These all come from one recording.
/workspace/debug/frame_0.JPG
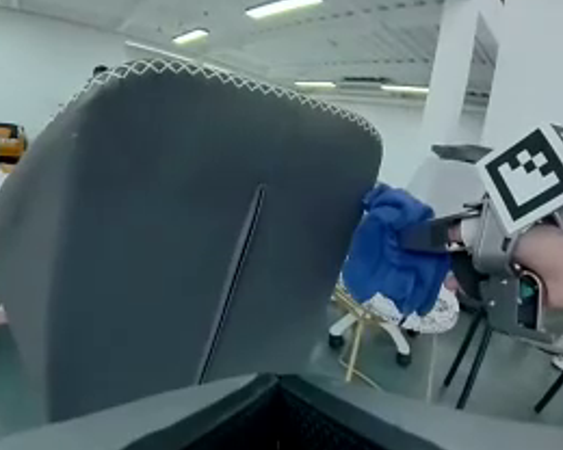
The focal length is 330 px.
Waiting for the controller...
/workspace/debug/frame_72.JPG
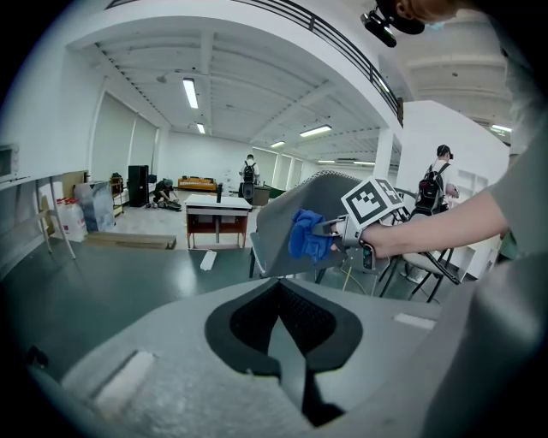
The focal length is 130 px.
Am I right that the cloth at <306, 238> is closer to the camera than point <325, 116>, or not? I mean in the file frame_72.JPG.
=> yes
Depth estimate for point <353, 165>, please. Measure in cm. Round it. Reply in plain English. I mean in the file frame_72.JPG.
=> The picture puts point <353, 165> at a depth of 498 cm.
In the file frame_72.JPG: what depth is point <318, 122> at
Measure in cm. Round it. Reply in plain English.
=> The distance from the camera to point <318, 122> is 303 cm.
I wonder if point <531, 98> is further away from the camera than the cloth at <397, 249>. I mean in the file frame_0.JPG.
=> yes
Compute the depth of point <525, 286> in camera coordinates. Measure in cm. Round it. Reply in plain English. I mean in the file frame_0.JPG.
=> The camera is separated from point <525, 286> by 23 cm.
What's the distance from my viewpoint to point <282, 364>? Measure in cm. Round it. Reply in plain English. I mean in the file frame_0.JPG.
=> The picture puts point <282, 364> at a depth of 47 cm.
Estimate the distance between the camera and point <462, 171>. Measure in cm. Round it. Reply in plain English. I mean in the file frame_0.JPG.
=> The camera sees point <462, 171> at a depth of 140 cm.
